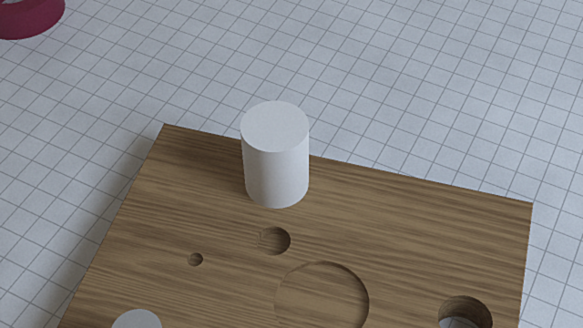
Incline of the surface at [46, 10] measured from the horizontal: 90°
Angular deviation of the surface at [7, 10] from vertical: 89°
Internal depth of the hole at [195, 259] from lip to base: 0.003 m
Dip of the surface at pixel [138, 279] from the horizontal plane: 0°
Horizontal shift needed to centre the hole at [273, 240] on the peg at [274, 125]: 0.033 m
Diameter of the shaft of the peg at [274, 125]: 0.030 m
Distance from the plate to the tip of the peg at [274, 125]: 0.041 m
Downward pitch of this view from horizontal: 51°
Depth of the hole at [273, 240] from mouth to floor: 0.006 m
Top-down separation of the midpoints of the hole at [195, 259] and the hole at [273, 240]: 0.036 m
